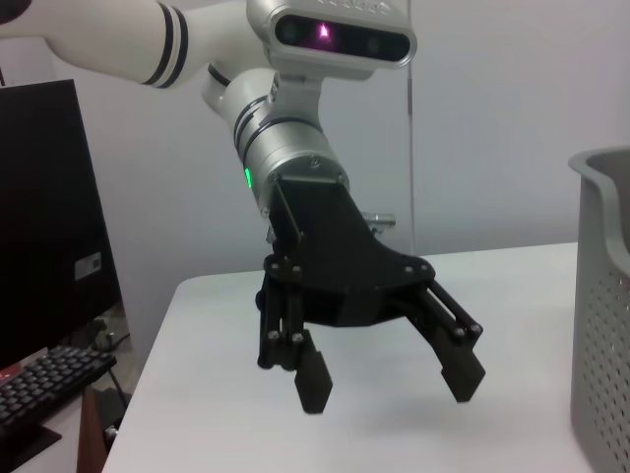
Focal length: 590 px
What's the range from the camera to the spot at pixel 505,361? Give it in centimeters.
About 51.5 cm.
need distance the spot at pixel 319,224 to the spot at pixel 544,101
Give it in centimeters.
About 51.4 cm.
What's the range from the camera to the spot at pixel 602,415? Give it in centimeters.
About 35.9 cm.
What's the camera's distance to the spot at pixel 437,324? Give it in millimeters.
About 308 mm.
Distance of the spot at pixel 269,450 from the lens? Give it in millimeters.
About 436 mm.
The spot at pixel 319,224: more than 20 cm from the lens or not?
Yes.
